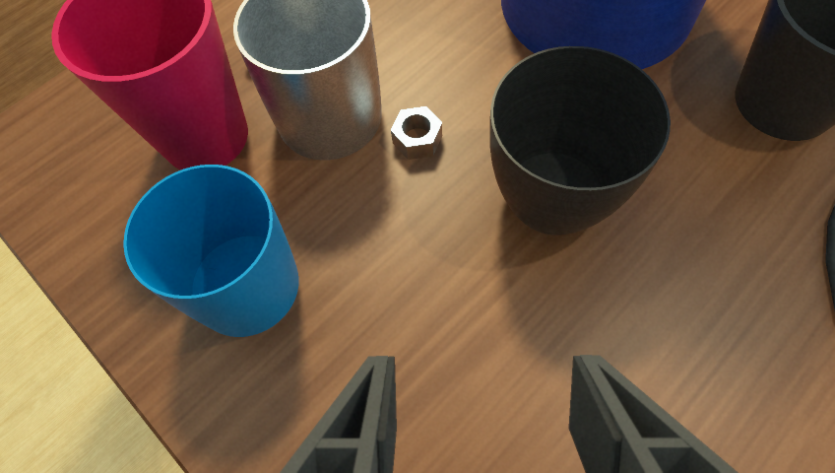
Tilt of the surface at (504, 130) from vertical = 11 deg
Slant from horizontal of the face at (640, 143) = 82 deg
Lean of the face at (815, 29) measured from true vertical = 9 deg
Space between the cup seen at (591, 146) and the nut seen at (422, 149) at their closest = 1.6 inches
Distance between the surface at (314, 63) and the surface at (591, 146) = 6.7 inches
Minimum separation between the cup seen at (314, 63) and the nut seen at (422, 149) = 0.4 inches
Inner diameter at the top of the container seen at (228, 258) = 2.4 inches
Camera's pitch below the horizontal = 64 deg
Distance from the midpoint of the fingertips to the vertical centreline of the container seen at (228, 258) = 5.7 inches
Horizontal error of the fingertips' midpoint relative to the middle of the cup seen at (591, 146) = 6.0 inches
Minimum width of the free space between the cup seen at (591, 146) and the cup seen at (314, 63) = 2.7 inches
